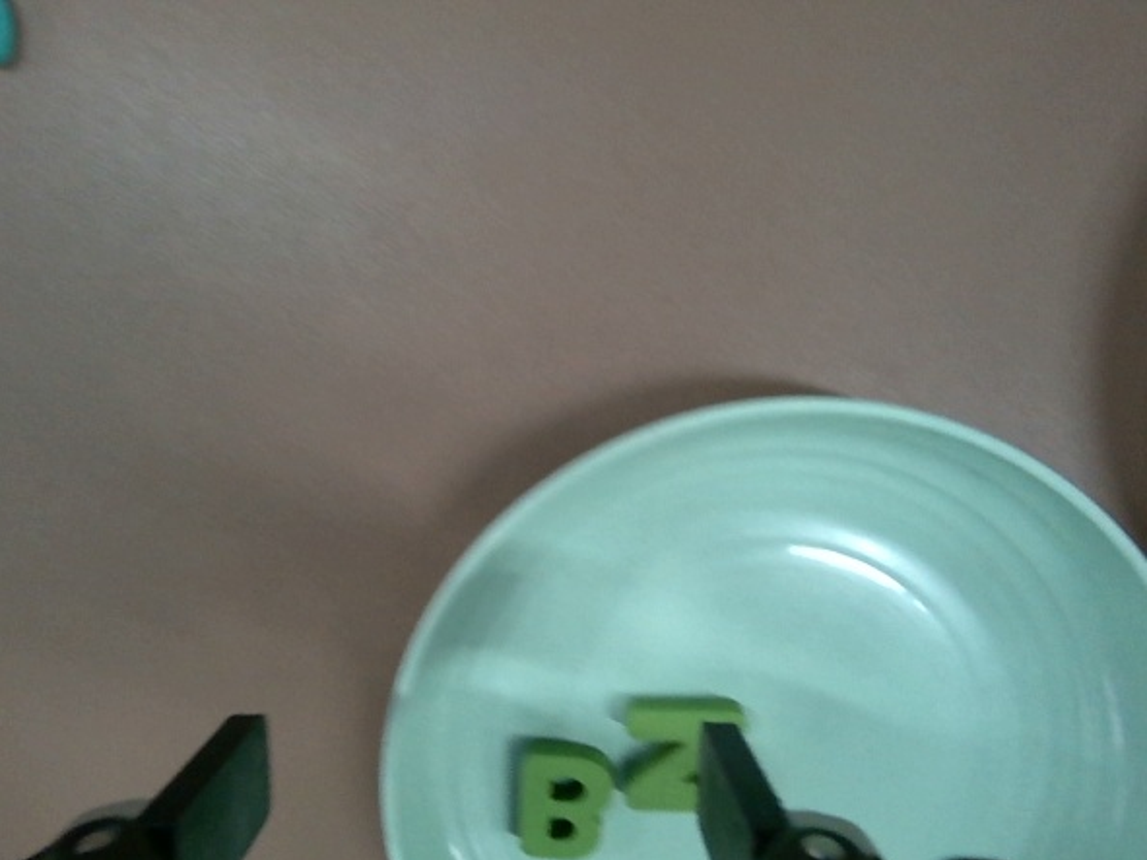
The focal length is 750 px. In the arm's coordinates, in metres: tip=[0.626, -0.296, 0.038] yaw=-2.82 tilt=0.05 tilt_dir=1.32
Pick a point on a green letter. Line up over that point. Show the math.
Green letter: pixel (561, 777)
Where the gripper would land: (496, 694)
Error right in the image ≈ 0.018 m
Error up in the image ≈ -0.023 m
Image right, in the arm's axes = (cos(yaw), sin(yaw)) = (cos(-2.82), sin(-2.82)) = (-0.949, -0.316)
Image up, in the arm's axes = (-sin(yaw), cos(yaw)) = (0.316, -0.949)
Move = error right × image right + error up × image up = 0.018 × (-0.949, -0.316) + (-0.023) × (0.316, -0.949) = (-0.024, 0.016) m
Goal = tip + move = (0.626, -0.296) + (-0.024, 0.016) = (0.602, -0.280) m
Distance to move = √((-0.024)² + 0.016²) = 0.029 m
Lined up before moving (within 0.02 m)? 0.029 ≥ 0.02, so no
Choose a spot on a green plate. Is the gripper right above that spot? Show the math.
Green plate: pixel (917, 606)
Where the gripper would land: (496, 694)
Error right in the image ≈ 0.109 m
Error up in the image ≈ 0.023 m
Image right, in the arm's axes = (cos(yaw), sin(yaw)) = (cos(-2.82), sin(-2.82)) = (-0.949, -0.316)
Image up, in the arm's axes = (-sin(yaw), cos(yaw)) = (0.316, -0.949)
Move = error right × image right + error up × image up = 0.109 × (-0.949, -0.316) + 0.023 × (0.316, -0.949) = (-0.096, -0.056) m
Goal = tip + move = (0.626, -0.296) + (-0.096, -0.056) = (0.530, -0.352) m
Distance to move = √((-0.096)² + (-0.056)²) = 0.111 m
Lined up (within 0.02 m)? 0.111 ≥ 0.02, so no
